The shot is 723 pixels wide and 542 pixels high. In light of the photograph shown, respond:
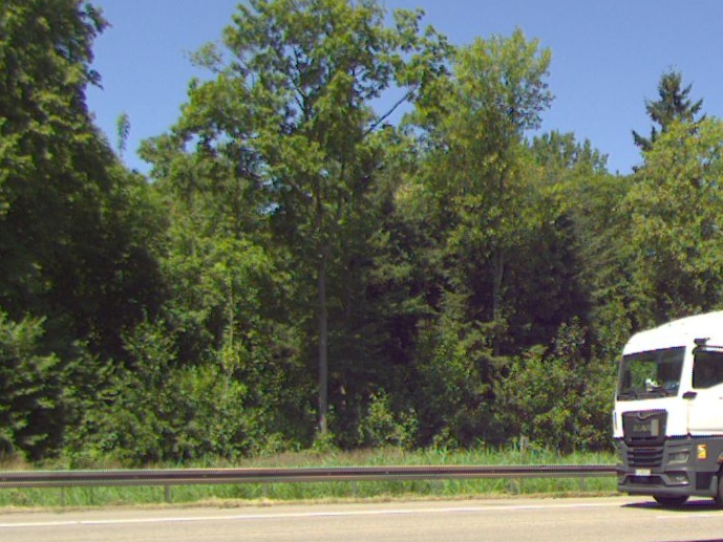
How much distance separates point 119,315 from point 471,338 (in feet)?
51.1

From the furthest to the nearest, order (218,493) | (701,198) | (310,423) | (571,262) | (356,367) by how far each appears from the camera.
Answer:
(701,198)
(571,262)
(356,367)
(310,423)
(218,493)

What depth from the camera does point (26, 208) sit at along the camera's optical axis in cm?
4084

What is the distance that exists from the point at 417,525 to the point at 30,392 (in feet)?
84.7

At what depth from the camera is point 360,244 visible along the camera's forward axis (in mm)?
46450

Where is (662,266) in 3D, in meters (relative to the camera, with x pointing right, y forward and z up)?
(15.58, 52.35, 0.33)

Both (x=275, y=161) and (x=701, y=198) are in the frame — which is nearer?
(x=275, y=161)

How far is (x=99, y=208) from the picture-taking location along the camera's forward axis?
4946 centimetres

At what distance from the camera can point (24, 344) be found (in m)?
38.0

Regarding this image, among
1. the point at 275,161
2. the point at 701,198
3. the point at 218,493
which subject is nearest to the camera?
the point at 218,493

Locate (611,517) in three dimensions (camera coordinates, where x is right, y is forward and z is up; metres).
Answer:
(3.74, 15.00, -3.55)

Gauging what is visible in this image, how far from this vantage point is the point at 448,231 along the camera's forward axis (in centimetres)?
5878

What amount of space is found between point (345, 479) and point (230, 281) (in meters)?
18.0

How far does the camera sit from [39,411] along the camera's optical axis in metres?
37.7

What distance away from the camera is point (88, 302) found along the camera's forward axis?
48.0 m

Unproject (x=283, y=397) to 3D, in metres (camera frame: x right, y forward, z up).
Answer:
(-3.07, 43.49, -5.06)

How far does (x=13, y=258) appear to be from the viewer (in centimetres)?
3905

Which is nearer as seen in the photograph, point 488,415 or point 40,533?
point 40,533

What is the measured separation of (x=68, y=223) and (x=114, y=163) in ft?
10.9

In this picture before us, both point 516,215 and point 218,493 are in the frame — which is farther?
point 516,215

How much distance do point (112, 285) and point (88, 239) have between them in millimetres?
2504

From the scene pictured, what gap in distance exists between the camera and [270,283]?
132 feet

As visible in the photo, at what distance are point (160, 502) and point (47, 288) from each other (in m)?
29.3
